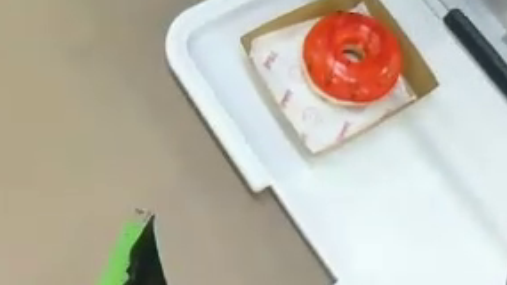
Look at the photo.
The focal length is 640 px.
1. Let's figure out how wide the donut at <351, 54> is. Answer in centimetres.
9.0
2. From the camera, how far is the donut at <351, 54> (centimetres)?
60.2
